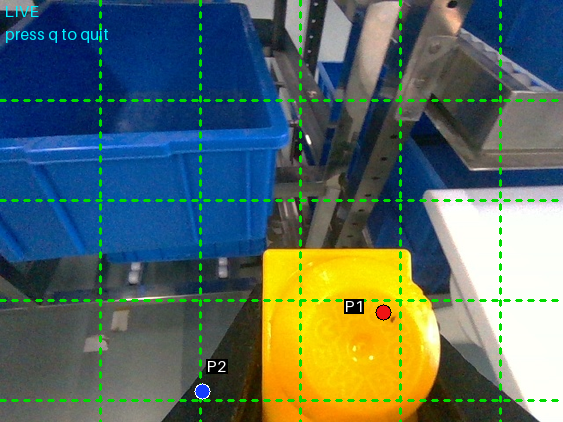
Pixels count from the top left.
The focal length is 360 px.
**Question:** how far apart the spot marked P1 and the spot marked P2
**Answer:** around 3.4 cm

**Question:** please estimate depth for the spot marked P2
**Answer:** around 6.1 cm

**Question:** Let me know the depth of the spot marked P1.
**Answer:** around 6.4 cm

